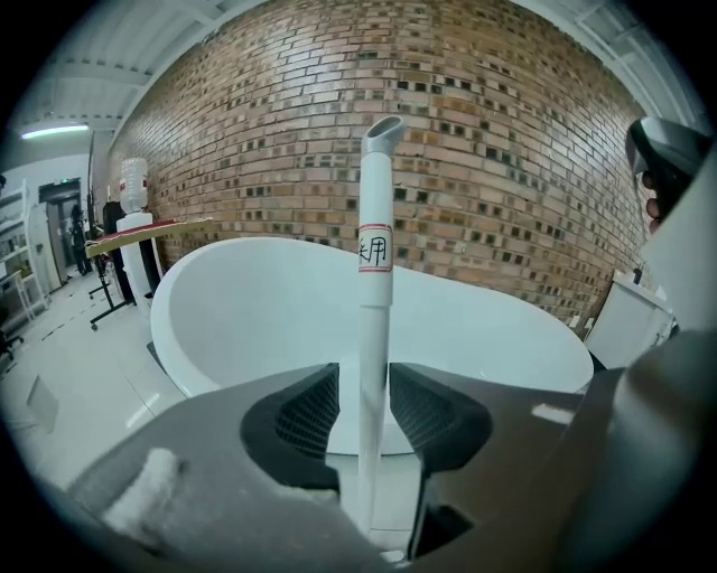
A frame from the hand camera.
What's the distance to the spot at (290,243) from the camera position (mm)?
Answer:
About 628 mm from the camera.
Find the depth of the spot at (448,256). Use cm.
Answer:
Roughly 68.0 cm from the viewpoint.
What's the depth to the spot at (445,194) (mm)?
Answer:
The depth is 585 mm.
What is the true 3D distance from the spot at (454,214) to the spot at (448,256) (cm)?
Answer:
About 18.1 cm.
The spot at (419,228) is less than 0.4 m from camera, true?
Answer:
no
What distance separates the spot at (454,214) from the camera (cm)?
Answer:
Depth: 60.9 cm.
